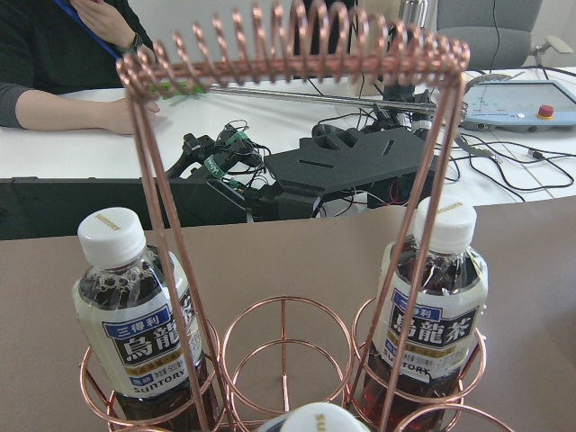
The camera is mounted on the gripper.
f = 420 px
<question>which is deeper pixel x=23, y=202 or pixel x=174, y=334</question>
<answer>Pixel x=23, y=202</answer>
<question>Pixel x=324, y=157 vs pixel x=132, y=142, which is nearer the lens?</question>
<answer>Pixel x=324, y=157</answer>
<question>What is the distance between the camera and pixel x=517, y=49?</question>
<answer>75.1 inches</answer>
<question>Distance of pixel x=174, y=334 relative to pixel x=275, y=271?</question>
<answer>9.6 inches</answer>
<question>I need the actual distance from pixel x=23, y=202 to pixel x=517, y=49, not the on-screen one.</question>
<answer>82.4 inches</answer>
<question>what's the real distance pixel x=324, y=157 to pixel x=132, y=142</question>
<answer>18.5 inches</answer>
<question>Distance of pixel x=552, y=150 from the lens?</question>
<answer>33.9 inches</answer>
